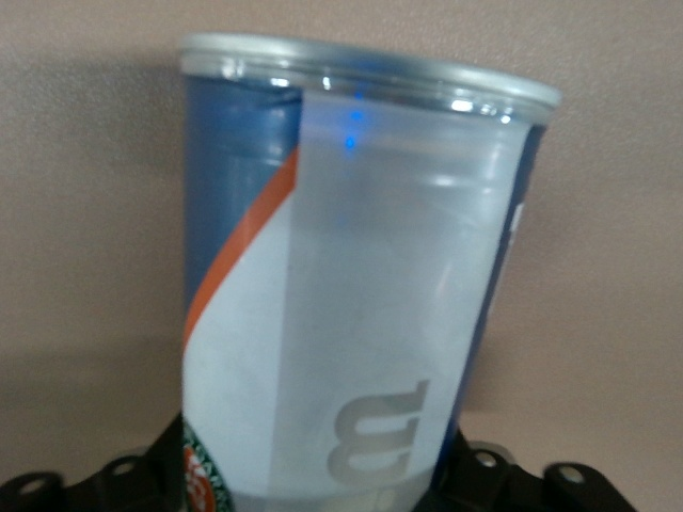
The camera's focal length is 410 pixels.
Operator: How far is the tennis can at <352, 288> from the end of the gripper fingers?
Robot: Approximately 89 millimetres.
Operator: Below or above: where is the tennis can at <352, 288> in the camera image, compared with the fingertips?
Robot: Above.
